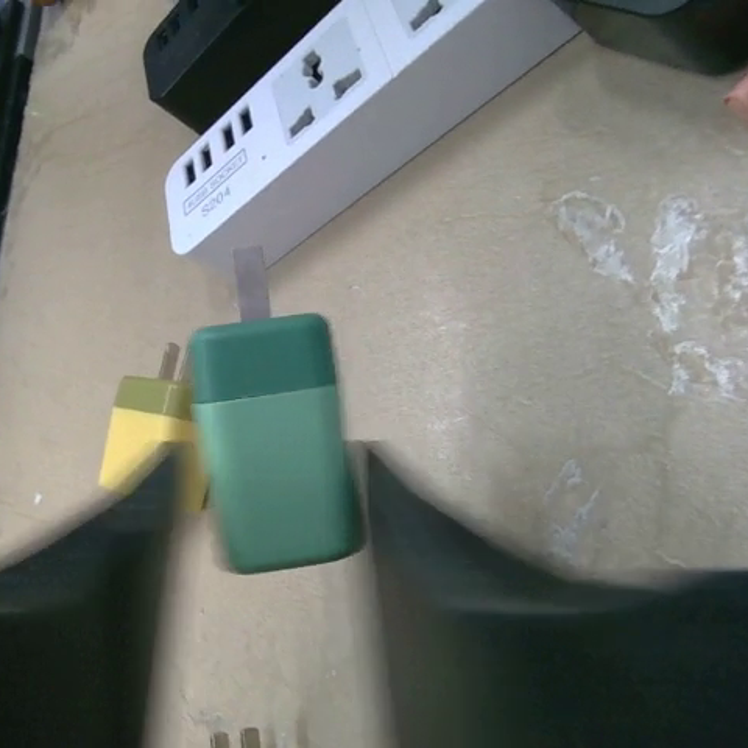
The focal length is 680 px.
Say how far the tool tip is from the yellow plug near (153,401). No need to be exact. Distance is 0.11 m.
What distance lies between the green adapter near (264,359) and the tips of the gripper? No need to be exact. It's 0.04 m.
